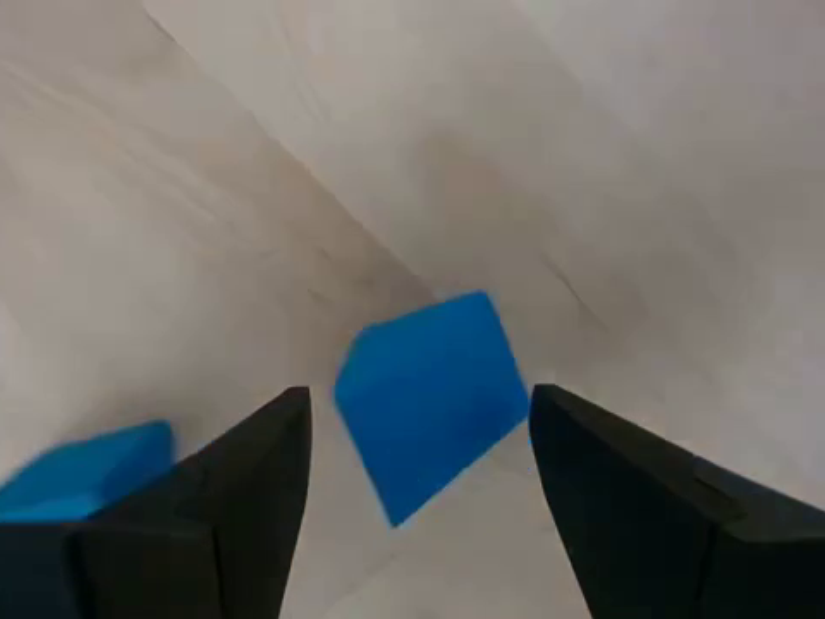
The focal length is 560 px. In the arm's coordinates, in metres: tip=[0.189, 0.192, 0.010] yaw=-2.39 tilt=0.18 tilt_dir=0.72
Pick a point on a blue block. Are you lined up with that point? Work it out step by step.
Blue block: at (433, 404)
Going straight down, the gripper lands at: (418, 405)
Offset right in the picture ≈ 0.004 m
Offset up in the picture ≈ 0.003 m
Picture right, in the arm's axes = (cos(yaw), sin(yaw)) = (cos(-2.39), sin(-2.39)) = (-0.731, -0.683)
Picture up, in the arm's axes = (-sin(yaw), cos(yaw)) = (0.683, -0.731)
Move = offset right * picture right + offset up * picture up = 0.004 * (-0.731, -0.683) + 0.003 * (0.683, -0.731) = (-0.001, -0.005) m
Target = tip + move = (0.189, 0.192) + (-0.001, -0.005) = (0.188, 0.187) m
Length of the move = sqrt((-0.001)^2 + (-0.005)^2) = 0.005 m
Lined up (within 0.02 m)? 0.005 < 0.02, so yes
